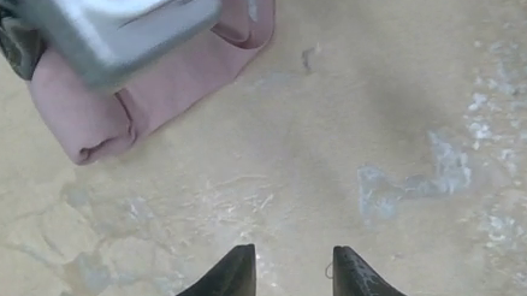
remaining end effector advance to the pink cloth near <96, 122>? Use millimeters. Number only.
117
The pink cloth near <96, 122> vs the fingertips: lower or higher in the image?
higher
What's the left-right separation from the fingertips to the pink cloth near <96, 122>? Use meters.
0.100 to the left
